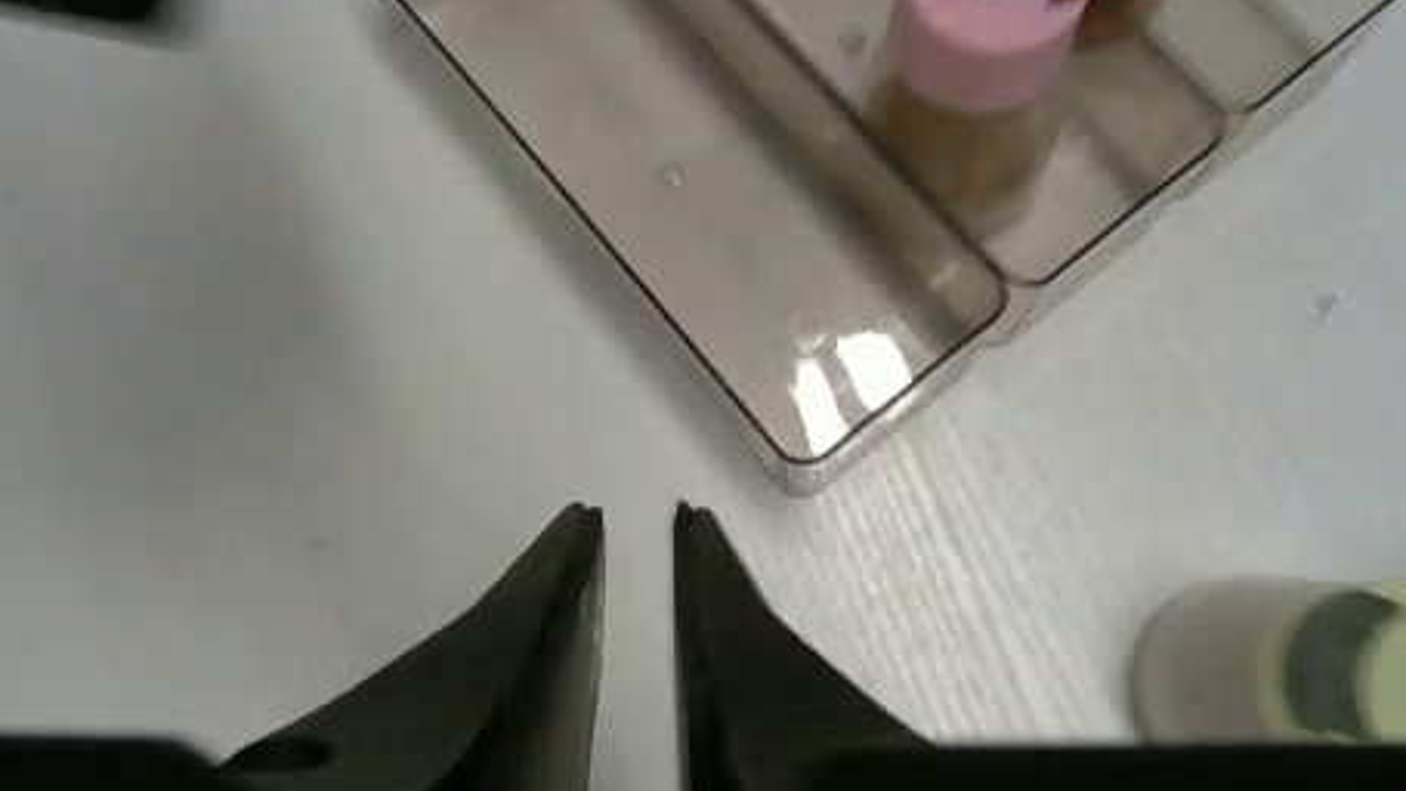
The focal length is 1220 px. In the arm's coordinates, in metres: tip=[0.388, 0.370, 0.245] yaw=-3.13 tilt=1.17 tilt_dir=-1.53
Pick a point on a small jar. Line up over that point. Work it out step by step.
Small jar: pixel (981, 29)
Spot straight below the gripper: (710, 664)
Error right in the image ≈ 0.070 m
Error up in the image ≈ 0.144 m
Image right, in the arm's axes = (cos(yaw), sin(yaw)) = (cos(-3.13), sin(-3.13)) = (-1.000, -0.012)
Image up, in the arm's axes = (-sin(yaw), cos(yaw)) = (0.012, -1.000)
Move = error right * image right + error up * image up = 0.070 * (-1.000, -0.012) + 0.144 * (0.012, -1.000) = (-0.068, -0.145) m
New position = tip + move = (0.388, 0.370) + (-0.068, -0.145) = (0.320, 0.225) m
Distance to move = sqrt((-0.068)^2 + (-0.145)^2) = 0.160 m
Lined up before moving (within 0.02 m)? 0.160 >= 0.02, so no
